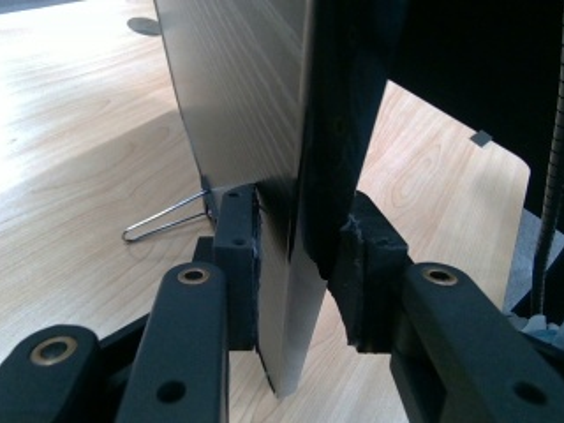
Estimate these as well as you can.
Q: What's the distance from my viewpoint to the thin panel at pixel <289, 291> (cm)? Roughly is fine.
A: It's roughly 12 centimetres from the lens.
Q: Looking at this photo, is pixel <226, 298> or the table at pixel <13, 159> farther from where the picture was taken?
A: It would be the table at pixel <13, 159>.
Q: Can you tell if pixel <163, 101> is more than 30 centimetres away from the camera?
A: Yep.
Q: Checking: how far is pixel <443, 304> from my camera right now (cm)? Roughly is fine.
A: The depth is 7 centimetres.
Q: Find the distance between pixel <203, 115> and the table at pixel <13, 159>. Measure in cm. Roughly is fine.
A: It comes to 18 centimetres.
